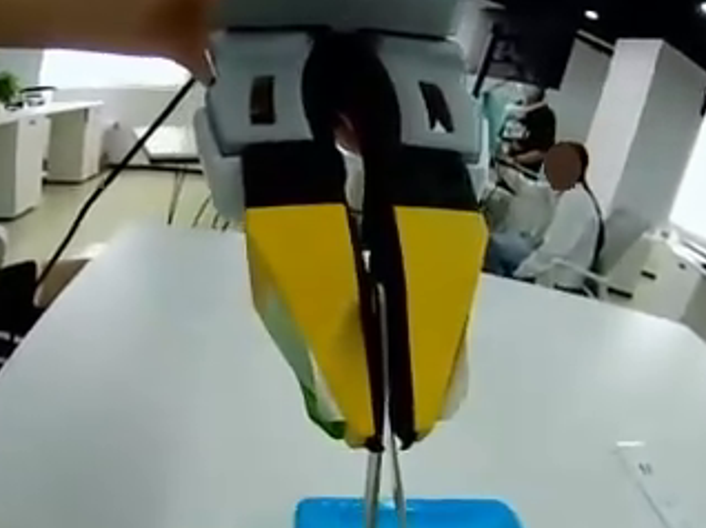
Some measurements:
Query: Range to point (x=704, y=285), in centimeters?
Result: Maybe 242.5 cm.
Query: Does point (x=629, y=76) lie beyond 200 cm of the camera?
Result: yes
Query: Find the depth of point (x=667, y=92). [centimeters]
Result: 330.6 cm from the camera.
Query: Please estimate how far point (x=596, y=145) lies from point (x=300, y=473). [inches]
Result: 176.7 in or so.
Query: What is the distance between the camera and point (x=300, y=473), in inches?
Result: Approximately 11.4 in.
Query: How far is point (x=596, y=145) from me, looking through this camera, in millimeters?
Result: The depth is 3924 mm.
